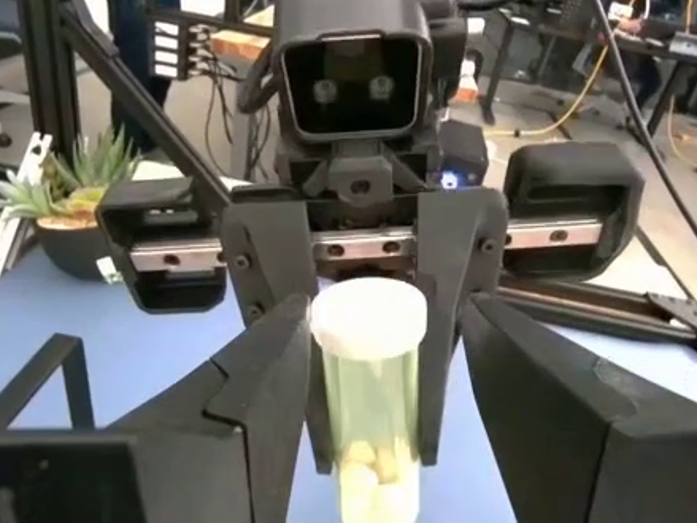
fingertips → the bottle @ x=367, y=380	1.5 centimetres.
